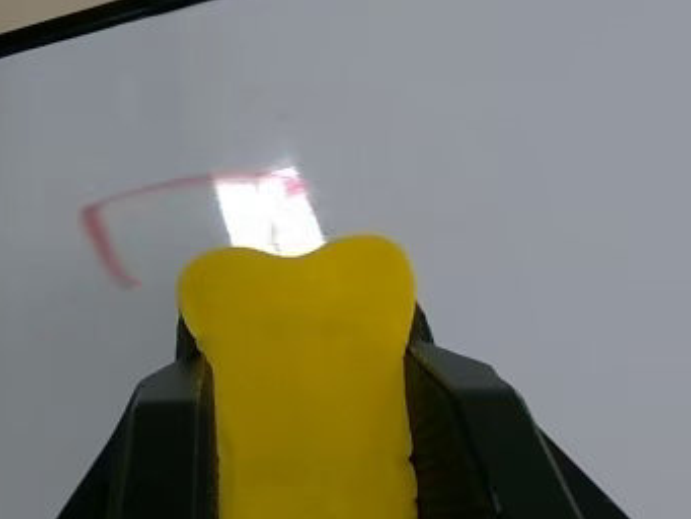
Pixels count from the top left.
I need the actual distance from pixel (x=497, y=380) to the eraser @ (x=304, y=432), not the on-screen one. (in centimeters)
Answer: ~2 centimeters
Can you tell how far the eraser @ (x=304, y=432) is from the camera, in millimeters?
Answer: ~90 millimeters
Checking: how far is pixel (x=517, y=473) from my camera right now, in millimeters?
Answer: ~70 millimeters
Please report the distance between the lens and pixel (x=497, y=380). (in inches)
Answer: ~3 inches
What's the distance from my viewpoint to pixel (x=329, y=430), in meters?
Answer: ~0.09 meters
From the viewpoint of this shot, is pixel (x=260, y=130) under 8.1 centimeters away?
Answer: no
